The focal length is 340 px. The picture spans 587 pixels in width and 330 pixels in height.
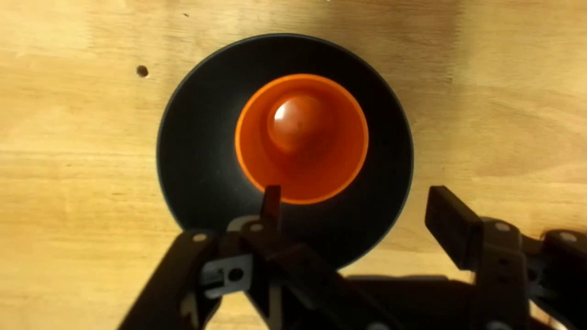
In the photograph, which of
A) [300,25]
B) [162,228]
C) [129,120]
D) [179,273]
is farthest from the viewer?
[162,228]

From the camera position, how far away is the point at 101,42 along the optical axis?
0.269 meters

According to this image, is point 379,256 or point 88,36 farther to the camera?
point 379,256

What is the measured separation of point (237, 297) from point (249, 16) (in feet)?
0.837

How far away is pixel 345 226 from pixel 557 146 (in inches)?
7.67

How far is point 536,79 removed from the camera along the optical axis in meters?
0.270

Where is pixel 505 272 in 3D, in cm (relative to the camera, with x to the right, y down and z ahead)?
(5.6, 2.8, 8.9)

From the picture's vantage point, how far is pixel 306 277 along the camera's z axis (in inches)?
3.40

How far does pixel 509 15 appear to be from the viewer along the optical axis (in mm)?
258

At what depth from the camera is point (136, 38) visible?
26.7 centimetres

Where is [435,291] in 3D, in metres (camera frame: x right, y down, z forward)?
(0.038, 0.034, 0.090)

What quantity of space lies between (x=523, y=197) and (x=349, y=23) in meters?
0.215

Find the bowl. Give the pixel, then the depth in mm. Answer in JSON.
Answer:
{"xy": [202, 137], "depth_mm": 258}

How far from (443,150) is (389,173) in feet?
0.245

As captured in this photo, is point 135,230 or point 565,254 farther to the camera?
point 135,230

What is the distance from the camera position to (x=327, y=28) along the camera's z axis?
0.263 metres

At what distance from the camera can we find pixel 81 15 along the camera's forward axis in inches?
10.38

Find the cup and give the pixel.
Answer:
(330, 161)

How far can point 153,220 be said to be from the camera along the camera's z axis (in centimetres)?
30.9
